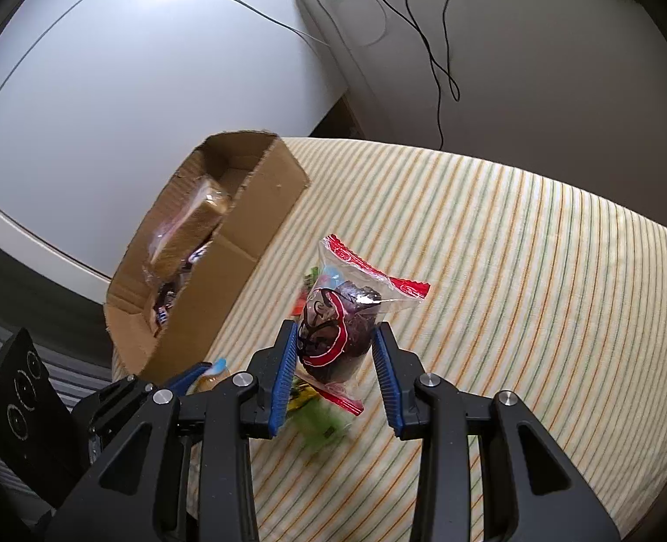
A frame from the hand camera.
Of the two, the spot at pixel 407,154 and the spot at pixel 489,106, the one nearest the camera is the spot at pixel 407,154.
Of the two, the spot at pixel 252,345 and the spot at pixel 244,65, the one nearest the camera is the spot at pixel 252,345.
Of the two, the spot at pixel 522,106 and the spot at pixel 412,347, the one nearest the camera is the spot at pixel 412,347.
